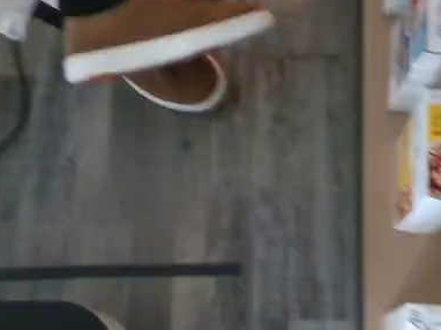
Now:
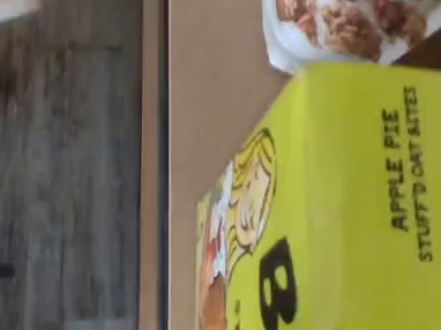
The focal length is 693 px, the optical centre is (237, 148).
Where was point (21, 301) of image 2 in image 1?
[249, 298]
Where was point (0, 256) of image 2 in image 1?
[229, 255]
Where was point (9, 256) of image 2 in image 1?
[237, 255]
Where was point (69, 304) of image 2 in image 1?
[293, 304]
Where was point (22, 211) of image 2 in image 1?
[248, 214]
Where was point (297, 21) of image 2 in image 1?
out of view
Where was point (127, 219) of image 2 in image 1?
[346, 225]
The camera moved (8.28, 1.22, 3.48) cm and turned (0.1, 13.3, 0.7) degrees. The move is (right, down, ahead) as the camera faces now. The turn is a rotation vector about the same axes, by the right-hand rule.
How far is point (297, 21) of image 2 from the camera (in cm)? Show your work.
Match in image 1: out of view, so can't triangulate
Depth: about 29.7 cm
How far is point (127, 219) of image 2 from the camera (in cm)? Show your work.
Match in image 1: (346, 225)
Lens distortion: small
Without the rotation = (346, 225) rotated by (-0.1, -13.3, -0.7) degrees = (185, 225)
Shift in x = 185 - 127 = 58 px
Pixels from centre = 185 - 237 = -52 px
Depth = (focal length * move right - pixels from centre * move ahead) / shift = (693 * 8.28 - (-52) * 3.48) / 58 = (5738.04 - (-180.96)) / 58 = 5919 / 58 = 102.1 cm
